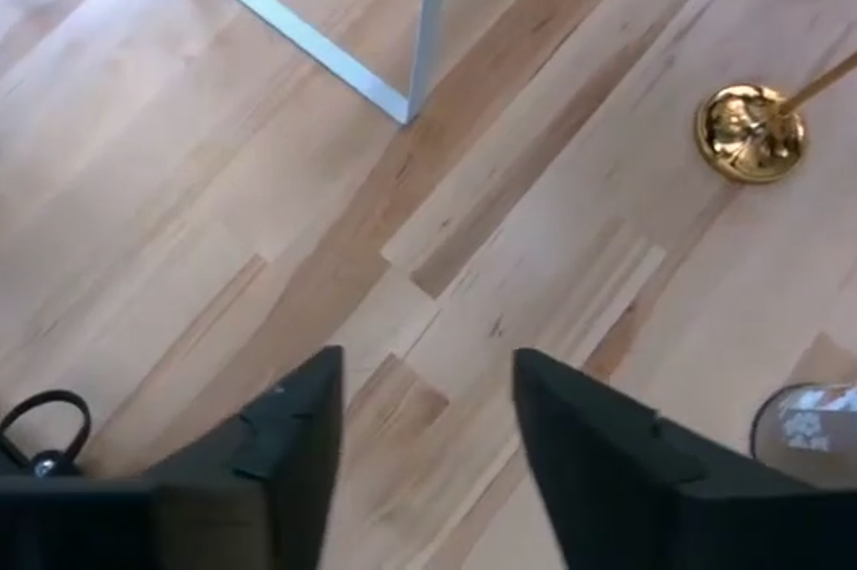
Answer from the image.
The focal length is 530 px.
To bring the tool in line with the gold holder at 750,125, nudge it right.
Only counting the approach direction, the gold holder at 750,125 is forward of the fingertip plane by 23.5 centimeters.
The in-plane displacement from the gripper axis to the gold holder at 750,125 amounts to 21.5 centimeters right and 3.7 centimeters up.
